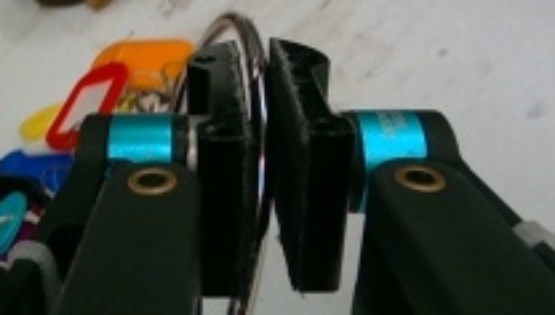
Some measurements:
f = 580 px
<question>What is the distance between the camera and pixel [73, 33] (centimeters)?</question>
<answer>23.7</answer>
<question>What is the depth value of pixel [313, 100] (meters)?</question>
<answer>0.098</answer>
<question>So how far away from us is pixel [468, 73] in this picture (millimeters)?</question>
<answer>169</answer>
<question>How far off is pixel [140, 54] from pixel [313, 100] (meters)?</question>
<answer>0.126</answer>
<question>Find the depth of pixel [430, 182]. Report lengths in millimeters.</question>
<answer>82</answer>
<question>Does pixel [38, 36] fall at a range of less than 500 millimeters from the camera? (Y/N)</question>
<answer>Y</answer>
